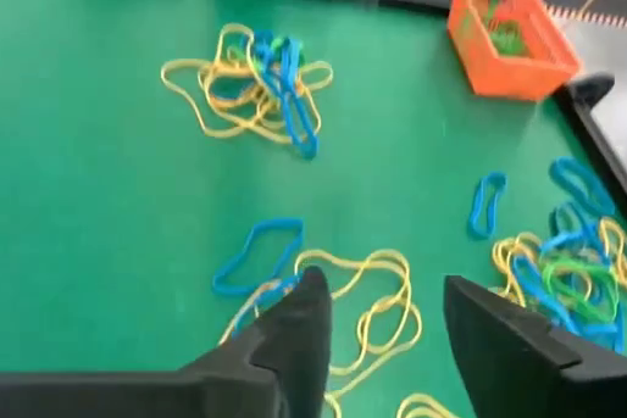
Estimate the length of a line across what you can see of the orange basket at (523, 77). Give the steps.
Physical span ≈ 12.3 cm
Edge pixels: (458, 50), (572, 50)
Span in the image = 572 − 458 = 114 px
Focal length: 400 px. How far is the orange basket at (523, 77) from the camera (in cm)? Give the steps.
Depth = focal length × physical span ÷ span in the image = 400 × 12.3 ÷ 114 = 43.2 cm
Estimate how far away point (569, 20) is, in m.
2.713
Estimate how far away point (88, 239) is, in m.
0.249
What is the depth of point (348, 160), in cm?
34.2
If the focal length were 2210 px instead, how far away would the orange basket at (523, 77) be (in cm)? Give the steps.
Depth = focal length × physical span ÷ span in the image = 2210 × 12.3 ÷ 114 = 238.4 cm
